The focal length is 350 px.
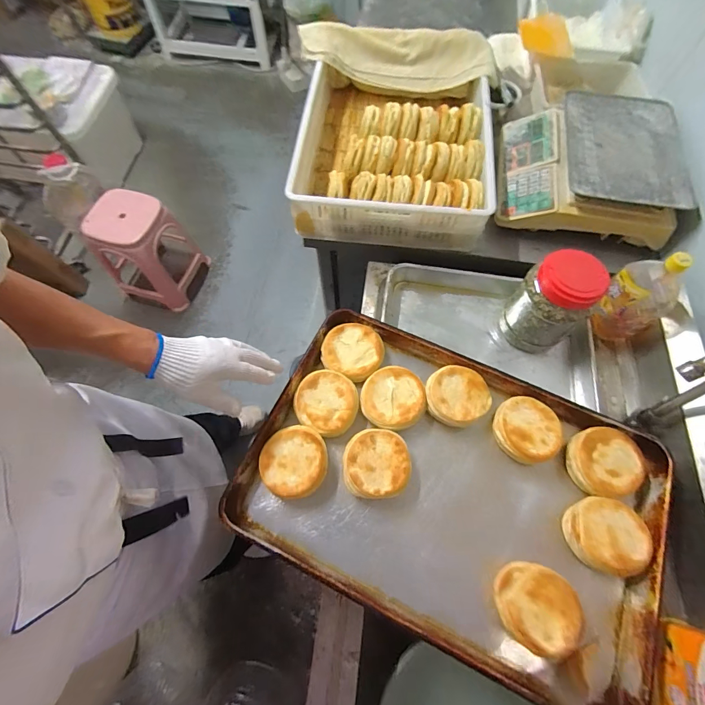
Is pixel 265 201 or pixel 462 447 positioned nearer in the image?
pixel 462 447

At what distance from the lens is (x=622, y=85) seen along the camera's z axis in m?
1.05

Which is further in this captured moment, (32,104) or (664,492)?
(32,104)

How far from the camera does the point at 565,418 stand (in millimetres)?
609

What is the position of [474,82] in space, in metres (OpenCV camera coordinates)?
(0.316, -0.704, 0.920)

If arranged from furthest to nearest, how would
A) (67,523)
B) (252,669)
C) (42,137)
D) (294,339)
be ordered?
(42,137) → (294,339) → (252,669) → (67,523)

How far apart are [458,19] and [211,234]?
1.45m

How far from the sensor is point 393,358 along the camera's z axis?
678mm

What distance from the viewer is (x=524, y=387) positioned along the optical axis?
24.03 inches

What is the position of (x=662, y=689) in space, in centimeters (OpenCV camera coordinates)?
(41.6, 45.2, 47.4)

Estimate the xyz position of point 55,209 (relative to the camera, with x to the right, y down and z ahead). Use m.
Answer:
(-1.485, -0.715, 1.767)

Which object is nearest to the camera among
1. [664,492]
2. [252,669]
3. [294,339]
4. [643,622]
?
[643,622]

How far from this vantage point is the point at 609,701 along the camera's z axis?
46.7 centimetres

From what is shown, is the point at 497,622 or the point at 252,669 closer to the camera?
the point at 497,622

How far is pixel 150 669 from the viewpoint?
1.16 meters

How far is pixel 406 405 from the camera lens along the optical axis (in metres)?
0.59

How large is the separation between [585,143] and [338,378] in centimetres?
77.9

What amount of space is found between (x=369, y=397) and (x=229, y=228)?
1.74m

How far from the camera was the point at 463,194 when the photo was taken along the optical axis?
28.30 inches

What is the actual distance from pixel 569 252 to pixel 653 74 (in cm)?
89.2

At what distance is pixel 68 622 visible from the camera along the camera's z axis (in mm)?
273

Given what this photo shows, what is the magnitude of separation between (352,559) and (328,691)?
0.19m

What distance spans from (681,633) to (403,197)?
81.9 cm
